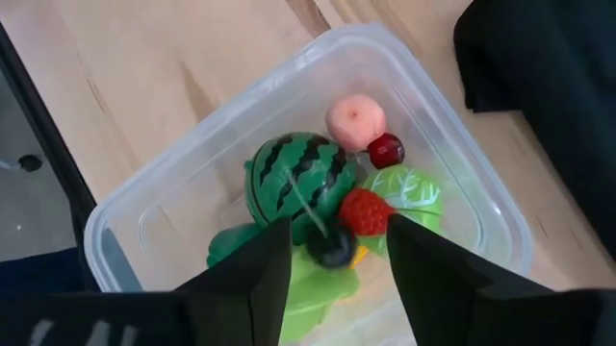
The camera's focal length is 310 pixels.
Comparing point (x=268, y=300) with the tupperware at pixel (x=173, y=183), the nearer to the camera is point (x=268, y=300).
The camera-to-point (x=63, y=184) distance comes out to 10.0 inches.
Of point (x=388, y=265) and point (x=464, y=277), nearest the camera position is point (x=464, y=277).
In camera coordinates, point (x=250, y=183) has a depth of 6.2 inches.
